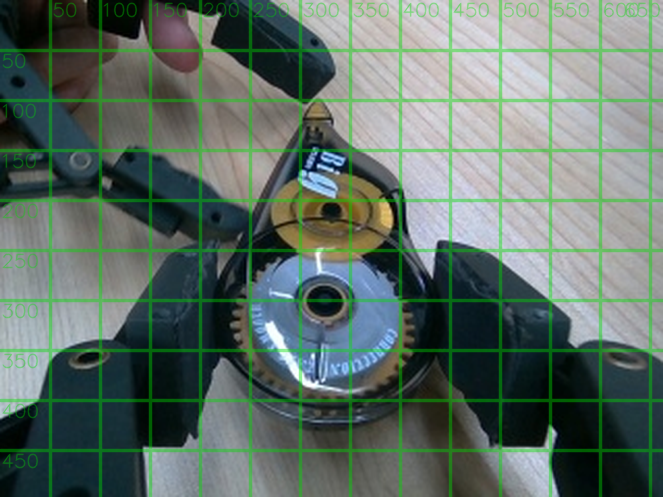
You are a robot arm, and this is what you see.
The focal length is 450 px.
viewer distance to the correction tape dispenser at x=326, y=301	3.4 in.
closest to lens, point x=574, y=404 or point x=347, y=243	Point x=574, y=404.
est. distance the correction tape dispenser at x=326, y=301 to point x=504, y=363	1.3 in.
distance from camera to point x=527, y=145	5.7 in.
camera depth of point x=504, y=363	2.8 in.
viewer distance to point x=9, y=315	5.5 in.
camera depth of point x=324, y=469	4.2 in.
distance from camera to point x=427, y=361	3.2 in.
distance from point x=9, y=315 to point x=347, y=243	4.8 in.
